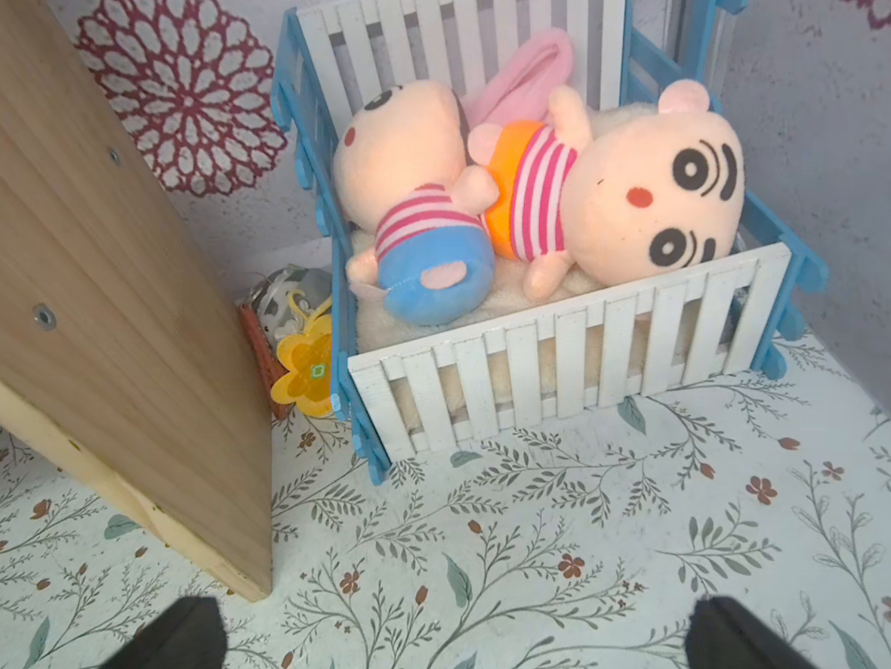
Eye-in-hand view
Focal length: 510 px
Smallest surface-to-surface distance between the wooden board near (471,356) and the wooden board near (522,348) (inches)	0.5 in
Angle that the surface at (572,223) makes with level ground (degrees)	77 deg
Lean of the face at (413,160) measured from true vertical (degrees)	40 deg
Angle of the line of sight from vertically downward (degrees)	44 deg
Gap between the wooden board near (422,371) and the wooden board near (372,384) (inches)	0.5 in
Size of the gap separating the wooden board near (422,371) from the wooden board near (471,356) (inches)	0.5 in
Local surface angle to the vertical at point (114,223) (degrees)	1 deg
